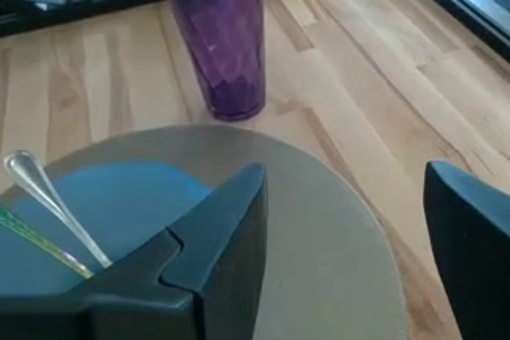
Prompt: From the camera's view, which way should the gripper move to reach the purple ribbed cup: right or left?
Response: left

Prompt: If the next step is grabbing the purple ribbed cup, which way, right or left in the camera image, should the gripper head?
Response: left

